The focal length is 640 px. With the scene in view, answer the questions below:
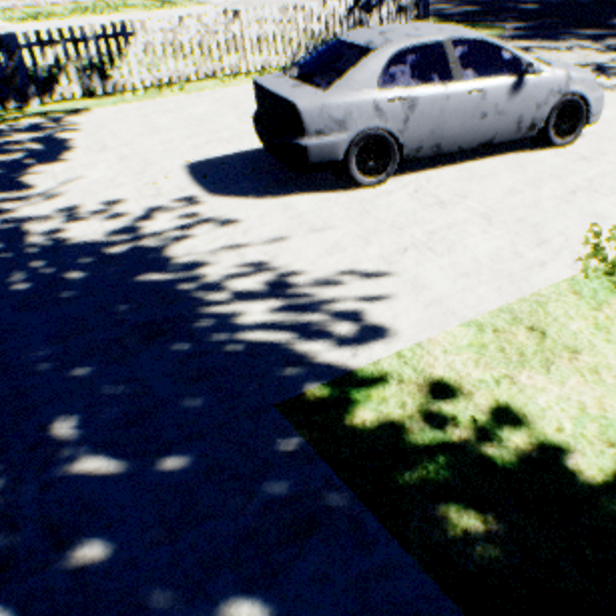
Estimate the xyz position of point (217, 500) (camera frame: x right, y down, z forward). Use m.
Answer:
(-0.50, 1.12, 3.78)

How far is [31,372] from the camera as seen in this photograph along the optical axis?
5.20m

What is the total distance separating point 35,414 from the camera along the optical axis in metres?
4.73

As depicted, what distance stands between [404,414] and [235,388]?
1255 millimetres

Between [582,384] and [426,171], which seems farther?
[426,171]

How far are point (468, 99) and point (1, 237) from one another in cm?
564

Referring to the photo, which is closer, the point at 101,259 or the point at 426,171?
the point at 101,259

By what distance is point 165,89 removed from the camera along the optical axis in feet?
45.5

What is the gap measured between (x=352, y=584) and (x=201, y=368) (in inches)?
89.9

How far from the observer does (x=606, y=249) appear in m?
6.00

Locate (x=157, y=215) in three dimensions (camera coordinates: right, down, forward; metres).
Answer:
(-1.69, -1.05, 7.83)

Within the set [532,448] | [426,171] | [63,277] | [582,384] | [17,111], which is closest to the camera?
[532,448]

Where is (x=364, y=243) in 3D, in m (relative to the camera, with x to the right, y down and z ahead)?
(0.61, -0.65, 6.64)

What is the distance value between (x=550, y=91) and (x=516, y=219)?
8.54 feet

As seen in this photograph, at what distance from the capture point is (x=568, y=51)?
1476 centimetres

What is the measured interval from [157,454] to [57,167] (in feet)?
22.3

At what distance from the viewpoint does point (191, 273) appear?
641 centimetres

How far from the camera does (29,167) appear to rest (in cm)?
989

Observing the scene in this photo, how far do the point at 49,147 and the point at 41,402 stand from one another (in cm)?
699

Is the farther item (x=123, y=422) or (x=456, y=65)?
(x=456, y=65)

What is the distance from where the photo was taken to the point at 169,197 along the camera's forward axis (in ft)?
27.3

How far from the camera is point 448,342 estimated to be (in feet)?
16.2

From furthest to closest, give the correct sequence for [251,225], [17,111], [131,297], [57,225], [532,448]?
1. [17,111]
2. [57,225]
3. [251,225]
4. [131,297]
5. [532,448]
